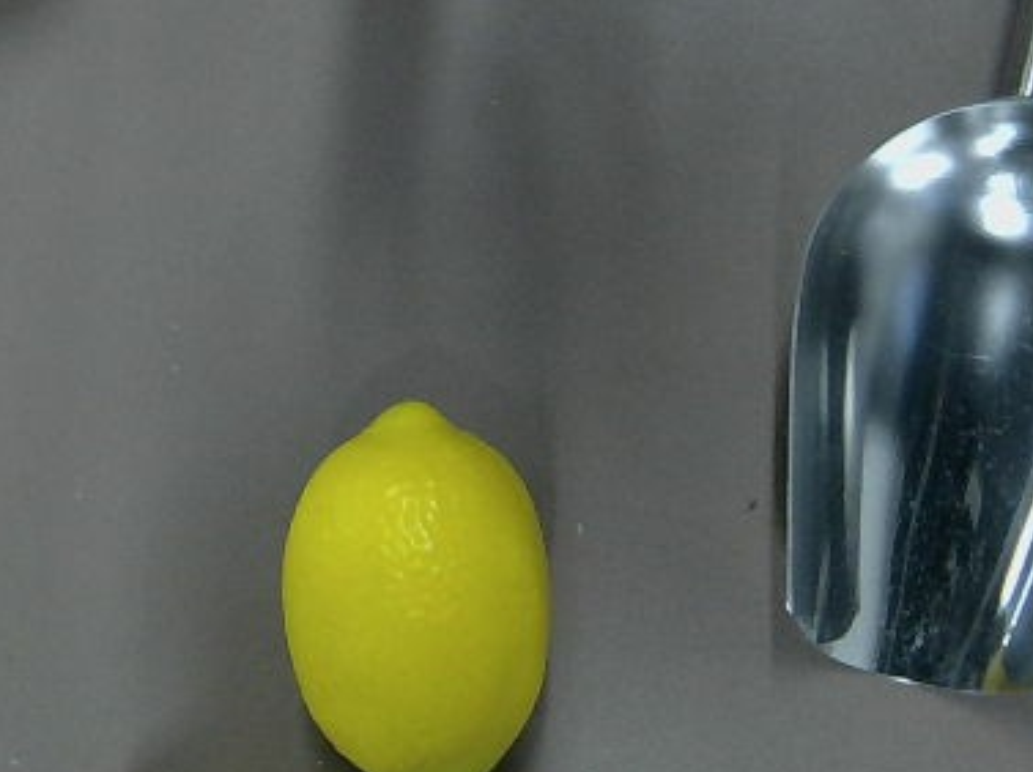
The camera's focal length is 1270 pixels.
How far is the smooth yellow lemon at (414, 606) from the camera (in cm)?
29.6
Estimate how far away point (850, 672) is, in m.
0.327
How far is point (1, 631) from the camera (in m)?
0.354
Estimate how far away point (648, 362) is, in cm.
34.5
